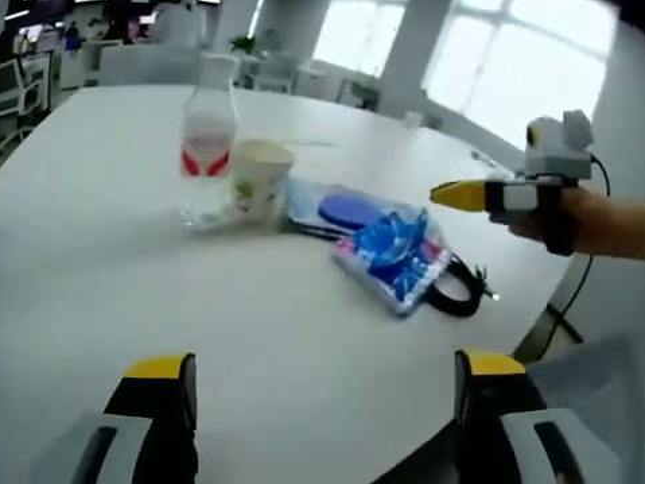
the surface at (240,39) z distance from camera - 284 centimetres
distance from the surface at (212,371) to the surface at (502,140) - 270 centimetres
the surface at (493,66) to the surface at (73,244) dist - 298 centimetres
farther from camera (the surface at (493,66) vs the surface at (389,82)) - the surface at (493,66)
